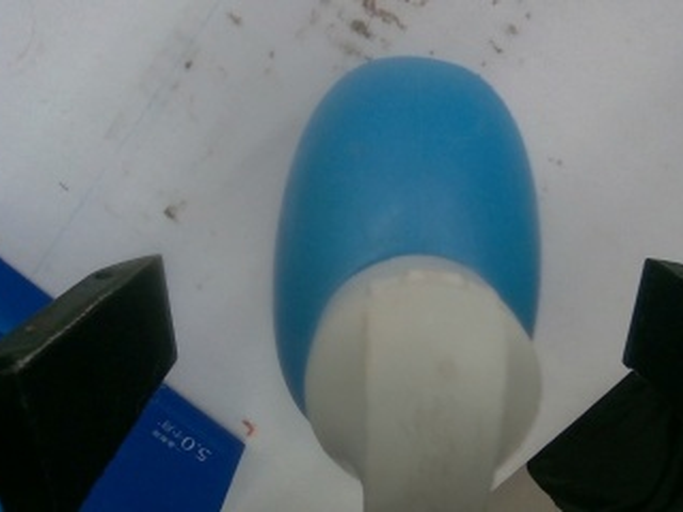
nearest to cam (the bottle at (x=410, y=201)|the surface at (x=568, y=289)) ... the bottle at (x=410, y=201)
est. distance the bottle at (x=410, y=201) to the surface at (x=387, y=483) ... 4 cm
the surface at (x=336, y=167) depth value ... 8 cm
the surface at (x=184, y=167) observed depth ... 24 cm
